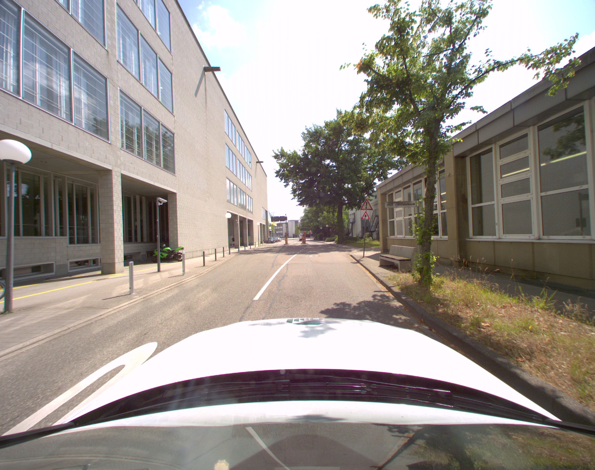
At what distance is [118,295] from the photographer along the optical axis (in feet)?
20.9

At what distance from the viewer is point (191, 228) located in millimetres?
17664

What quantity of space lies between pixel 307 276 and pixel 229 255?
1399 centimetres

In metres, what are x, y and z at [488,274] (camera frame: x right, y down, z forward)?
(5.88, 1.25, 7.00)

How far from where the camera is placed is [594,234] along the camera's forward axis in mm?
4983

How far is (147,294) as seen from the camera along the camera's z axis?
21.0 feet

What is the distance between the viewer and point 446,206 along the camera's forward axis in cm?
905

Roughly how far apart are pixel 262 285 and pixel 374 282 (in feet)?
11.4

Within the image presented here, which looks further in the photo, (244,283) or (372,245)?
(372,245)

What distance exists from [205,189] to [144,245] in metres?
7.25

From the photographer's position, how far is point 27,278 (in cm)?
902

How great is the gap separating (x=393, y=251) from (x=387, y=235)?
7.08 m

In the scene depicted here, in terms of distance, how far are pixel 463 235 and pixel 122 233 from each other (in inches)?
587

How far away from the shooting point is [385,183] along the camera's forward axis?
15088 mm

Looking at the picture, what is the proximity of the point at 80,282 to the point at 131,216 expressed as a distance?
833 centimetres

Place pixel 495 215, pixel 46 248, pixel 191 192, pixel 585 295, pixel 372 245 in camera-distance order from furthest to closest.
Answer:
1. pixel 372 245
2. pixel 191 192
3. pixel 46 248
4. pixel 495 215
5. pixel 585 295

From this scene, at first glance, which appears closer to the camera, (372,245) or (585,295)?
(585,295)

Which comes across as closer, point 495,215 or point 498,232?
point 495,215

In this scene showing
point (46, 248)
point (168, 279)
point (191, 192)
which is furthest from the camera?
point (191, 192)

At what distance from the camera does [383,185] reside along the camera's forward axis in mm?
15448

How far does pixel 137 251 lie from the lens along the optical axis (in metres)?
15.2

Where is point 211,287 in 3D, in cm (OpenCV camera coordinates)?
(-282, 166, 700)

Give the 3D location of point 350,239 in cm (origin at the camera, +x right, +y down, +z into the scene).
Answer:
(740, 95, 3367)
